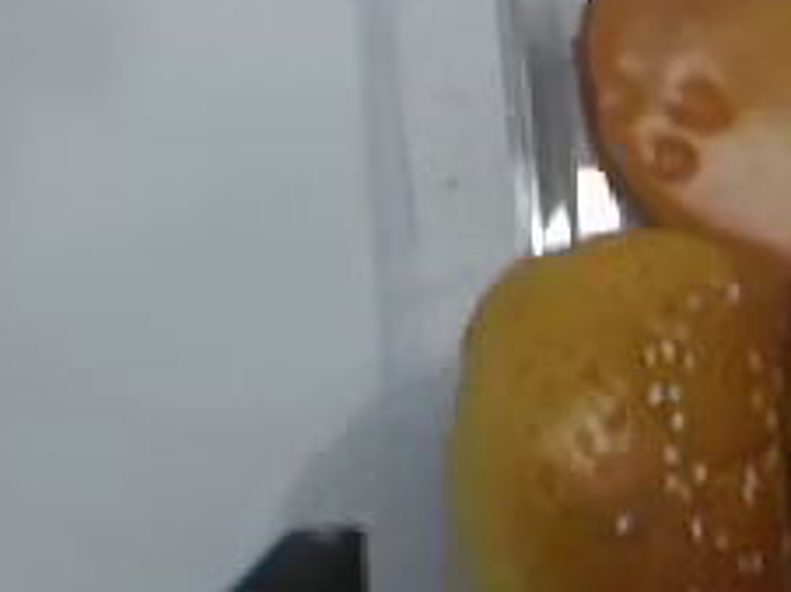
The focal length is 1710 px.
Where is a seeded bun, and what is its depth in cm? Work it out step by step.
Position in the image: (638, 506)
Edges: (453, 516), (789, 499)
Span in pixels = sqrt((789 - 453)^2 + (516 - 499)^2) = 336 px
Actual span ≈ 5.3 cm
Distance = focal length * actual span / span in pixels = 1710 * 5.3 / 336 = 27.0 cm
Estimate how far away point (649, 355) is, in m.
0.258
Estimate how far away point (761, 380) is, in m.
0.271
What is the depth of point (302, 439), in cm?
33.6
